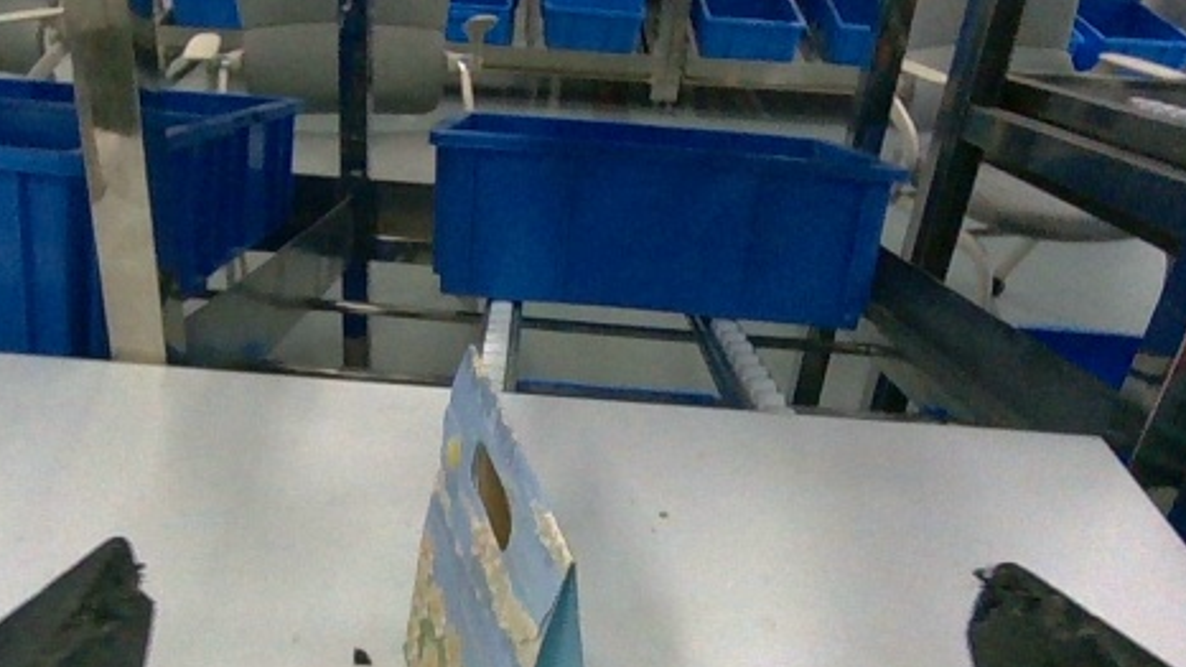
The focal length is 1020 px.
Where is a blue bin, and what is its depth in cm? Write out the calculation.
Pixel: (558, 210)
Edge pixels: (436, 200), (877, 237)
Size in the image = √((877 − 436)² + (237 − 200)²) = 443 px
Real size ≈ 43.9 cm
Distance from the camera = focal length × real size / size in the image = 1020 × 43.9 / 443 = 101.1 cm
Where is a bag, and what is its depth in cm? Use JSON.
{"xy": [495, 647], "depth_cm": 34.1}
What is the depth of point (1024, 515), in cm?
57.3
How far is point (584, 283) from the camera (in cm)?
104.3
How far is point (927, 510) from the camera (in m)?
0.573
